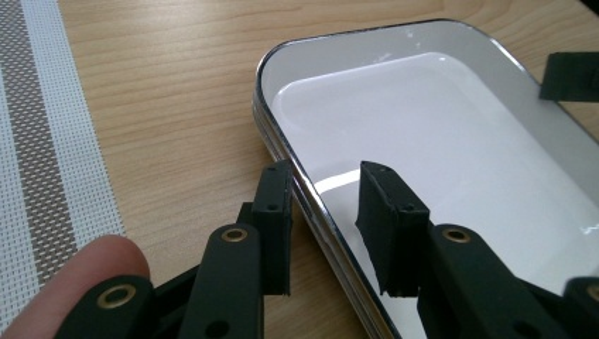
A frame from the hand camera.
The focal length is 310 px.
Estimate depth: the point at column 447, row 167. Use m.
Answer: 0.150m or so.
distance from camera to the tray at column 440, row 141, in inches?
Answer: Approximately 6.2in.
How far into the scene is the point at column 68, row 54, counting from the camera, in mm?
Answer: About 137mm from the camera.
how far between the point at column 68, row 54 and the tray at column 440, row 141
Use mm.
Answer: 182mm
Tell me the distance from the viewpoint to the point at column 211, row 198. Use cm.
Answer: The depth is 12.1cm.
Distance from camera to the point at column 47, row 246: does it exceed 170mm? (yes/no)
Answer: No
